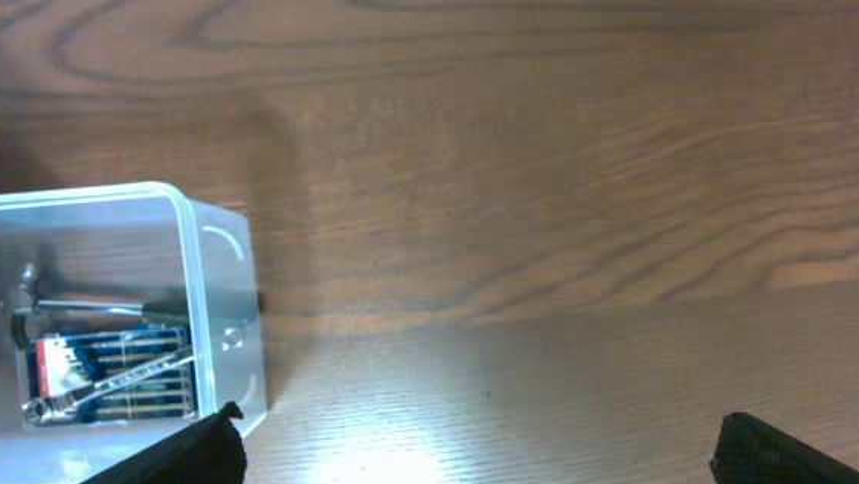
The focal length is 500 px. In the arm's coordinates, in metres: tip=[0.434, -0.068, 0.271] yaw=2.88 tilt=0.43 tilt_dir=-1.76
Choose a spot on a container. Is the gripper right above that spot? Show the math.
Container: at (121, 242)
Going straight down, the gripper lands at: (489, 319)
Offset right in the image ≈ -0.291 m
Offset up in the image ≈ 0.058 m
Image right, in the arm's axes = (cos(yaw), sin(yaw)) = (cos(2.88), sin(2.88)) = (-0.966, 0.259)
Image up, in the arm's axes = (-sin(yaw), cos(yaw)) = (-0.259, -0.966)
Move = offset right * image right + offset up * image up = -0.291 * (-0.966, 0.259) + 0.058 * (-0.259, -0.966) = (0.266, -0.131) m
Goal = tip + move = (0.434, -0.068) + (0.266, -0.131) = (0.700, -0.199) m
Length of the move = sqrt(0.266^2 + (-0.131)^2) = 0.297 m
Lined up (within 0.02 m)? 0.297 >= 0.02, so no
